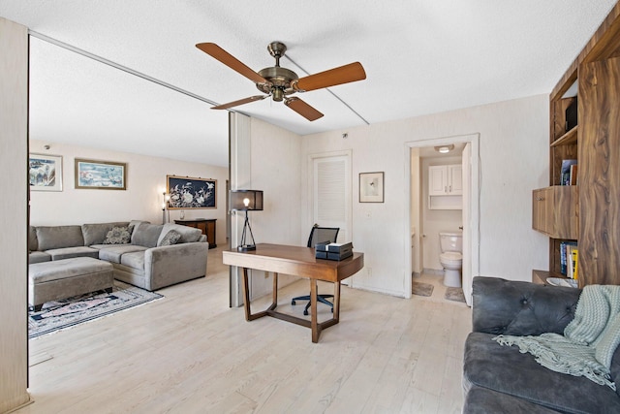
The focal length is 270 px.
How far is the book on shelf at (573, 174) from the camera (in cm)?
217.2
